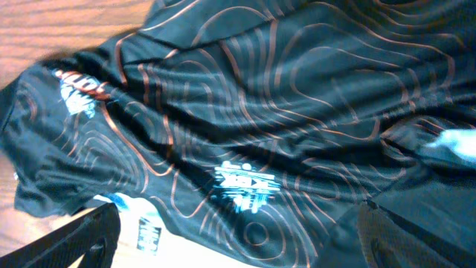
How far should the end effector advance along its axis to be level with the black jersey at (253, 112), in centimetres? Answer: 17.1 centimetres
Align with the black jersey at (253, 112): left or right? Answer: Right
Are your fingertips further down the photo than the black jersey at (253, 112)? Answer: Yes
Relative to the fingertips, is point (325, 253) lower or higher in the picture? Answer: Lower
